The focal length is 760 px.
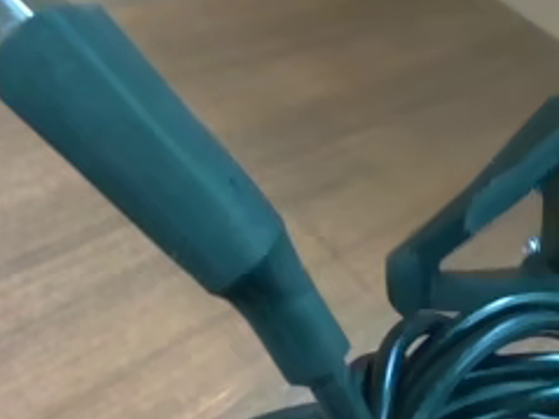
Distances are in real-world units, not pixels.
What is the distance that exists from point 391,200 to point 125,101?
0.561m

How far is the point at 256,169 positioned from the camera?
610 mm

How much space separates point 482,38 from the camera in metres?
0.845

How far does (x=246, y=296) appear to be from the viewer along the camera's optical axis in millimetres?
70

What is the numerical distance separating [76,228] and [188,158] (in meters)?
0.483

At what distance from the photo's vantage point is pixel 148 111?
0.066 meters

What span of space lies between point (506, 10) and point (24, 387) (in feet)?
2.338

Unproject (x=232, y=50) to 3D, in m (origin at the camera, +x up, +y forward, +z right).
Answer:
(0.147, 0.723, -0.041)

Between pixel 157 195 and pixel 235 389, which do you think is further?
pixel 235 389

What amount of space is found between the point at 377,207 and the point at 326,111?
12.3 cm

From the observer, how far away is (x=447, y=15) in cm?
86.5

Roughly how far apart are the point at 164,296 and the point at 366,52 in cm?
37.9

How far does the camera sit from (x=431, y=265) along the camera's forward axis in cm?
19.1

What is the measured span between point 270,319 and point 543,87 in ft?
2.605

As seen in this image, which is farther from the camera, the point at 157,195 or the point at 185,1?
the point at 185,1

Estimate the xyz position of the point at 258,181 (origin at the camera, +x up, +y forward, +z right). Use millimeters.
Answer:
(21, 601, -14)

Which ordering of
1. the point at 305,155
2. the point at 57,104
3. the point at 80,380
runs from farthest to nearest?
the point at 305,155 > the point at 80,380 > the point at 57,104

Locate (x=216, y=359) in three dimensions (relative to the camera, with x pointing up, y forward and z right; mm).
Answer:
(-93, 476, -38)

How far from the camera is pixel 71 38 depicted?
0.210 ft

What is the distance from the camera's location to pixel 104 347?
469mm

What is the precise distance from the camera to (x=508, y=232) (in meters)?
0.624

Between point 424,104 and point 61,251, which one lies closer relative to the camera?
point 61,251

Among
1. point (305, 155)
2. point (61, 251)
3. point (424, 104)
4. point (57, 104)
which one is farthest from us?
point (424, 104)
